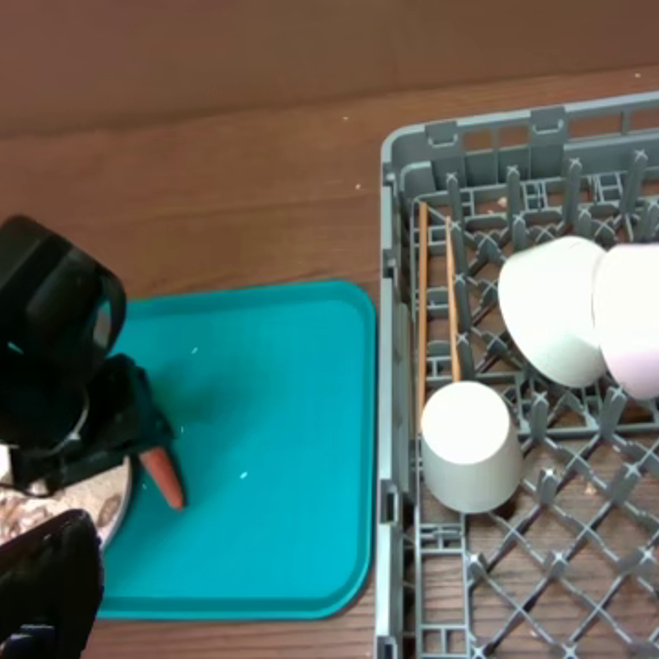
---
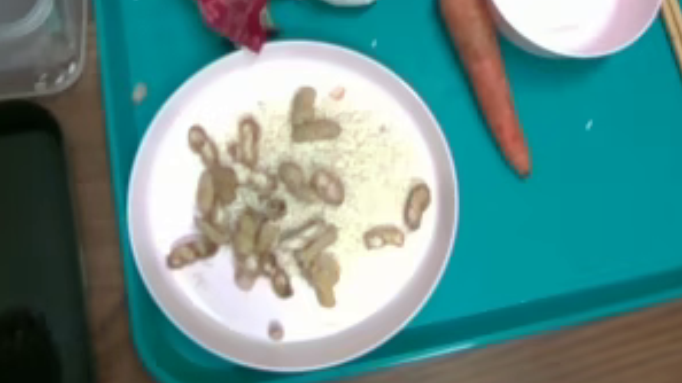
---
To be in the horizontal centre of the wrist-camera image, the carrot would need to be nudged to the left.
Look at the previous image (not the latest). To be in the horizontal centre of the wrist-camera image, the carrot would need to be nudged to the right.
